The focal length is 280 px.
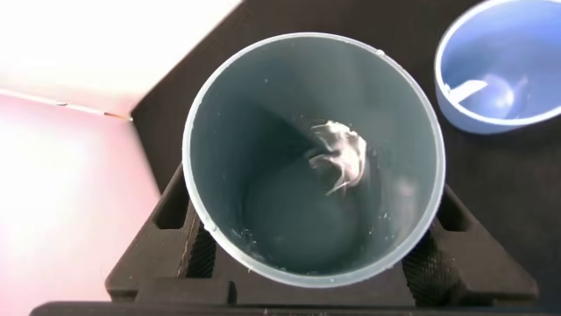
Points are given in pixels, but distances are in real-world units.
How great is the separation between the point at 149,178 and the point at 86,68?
172 mm

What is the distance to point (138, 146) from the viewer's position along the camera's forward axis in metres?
0.45

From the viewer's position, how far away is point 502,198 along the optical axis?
0.24 m

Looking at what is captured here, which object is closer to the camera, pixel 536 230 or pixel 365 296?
pixel 536 230

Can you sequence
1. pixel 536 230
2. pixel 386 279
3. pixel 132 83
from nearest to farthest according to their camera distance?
pixel 536 230 → pixel 386 279 → pixel 132 83

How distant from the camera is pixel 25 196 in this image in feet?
0.98

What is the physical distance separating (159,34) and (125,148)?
0.18 metres

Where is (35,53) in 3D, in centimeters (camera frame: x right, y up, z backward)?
(-28.3, 12.2, -33.2)

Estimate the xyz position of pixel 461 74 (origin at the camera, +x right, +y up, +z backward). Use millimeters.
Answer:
(163, 72, -245)

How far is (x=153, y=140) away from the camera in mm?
433

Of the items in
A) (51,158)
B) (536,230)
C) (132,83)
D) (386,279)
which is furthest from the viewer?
(132,83)

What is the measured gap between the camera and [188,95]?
0.41m

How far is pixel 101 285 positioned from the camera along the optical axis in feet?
1.01

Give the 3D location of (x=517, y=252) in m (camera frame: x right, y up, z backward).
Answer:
(0.201, -0.079, -0.233)

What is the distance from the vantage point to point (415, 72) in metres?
0.28

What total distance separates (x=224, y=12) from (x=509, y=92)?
34.2 cm

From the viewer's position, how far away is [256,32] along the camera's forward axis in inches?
14.37

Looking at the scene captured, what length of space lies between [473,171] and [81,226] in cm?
41.5

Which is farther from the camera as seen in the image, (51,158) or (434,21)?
(51,158)

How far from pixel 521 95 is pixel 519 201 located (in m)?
0.09

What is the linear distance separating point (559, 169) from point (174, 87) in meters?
0.44

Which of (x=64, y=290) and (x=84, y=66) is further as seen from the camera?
(x=84, y=66)

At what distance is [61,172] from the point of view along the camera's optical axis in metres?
0.34
